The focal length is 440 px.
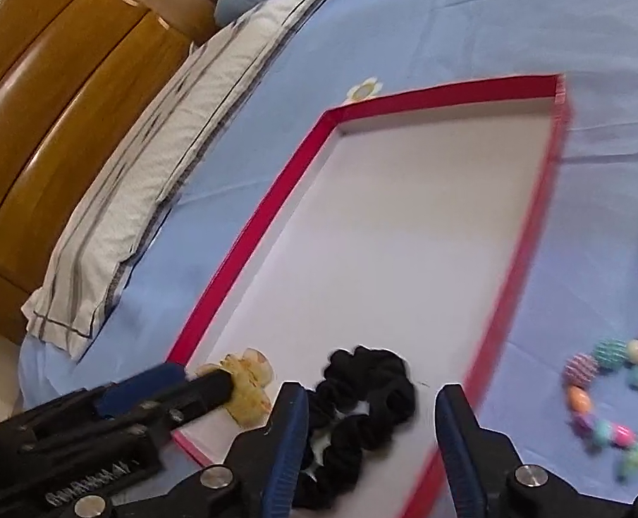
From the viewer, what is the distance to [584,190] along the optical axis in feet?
0.638

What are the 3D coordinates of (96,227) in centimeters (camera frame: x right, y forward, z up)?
(-31.1, 54.9, 4.7)

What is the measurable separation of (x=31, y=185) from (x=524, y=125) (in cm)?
91.7

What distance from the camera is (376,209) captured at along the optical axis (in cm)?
29.0

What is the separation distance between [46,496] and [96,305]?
441 millimetres

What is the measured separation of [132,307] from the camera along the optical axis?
1.517 feet

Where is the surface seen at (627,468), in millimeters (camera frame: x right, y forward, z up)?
(108, 112, -74)

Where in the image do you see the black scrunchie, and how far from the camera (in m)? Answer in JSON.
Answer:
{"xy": [362, 420], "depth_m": 0.175}

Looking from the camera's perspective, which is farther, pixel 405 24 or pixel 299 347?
pixel 405 24

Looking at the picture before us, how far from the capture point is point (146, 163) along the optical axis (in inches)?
22.84

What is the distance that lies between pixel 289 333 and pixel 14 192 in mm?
816

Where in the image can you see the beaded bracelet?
(629, 406)

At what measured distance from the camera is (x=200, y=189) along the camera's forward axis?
529 millimetres

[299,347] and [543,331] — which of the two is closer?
[543,331]

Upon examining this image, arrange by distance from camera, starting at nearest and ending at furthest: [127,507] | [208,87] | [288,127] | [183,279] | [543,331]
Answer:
[127,507] → [543,331] → [183,279] → [288,127] → [208,87]

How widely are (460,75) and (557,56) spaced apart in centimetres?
8.3

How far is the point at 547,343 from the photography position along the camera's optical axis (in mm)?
165

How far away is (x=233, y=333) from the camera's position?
305mm

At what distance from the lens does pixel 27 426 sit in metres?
0.175
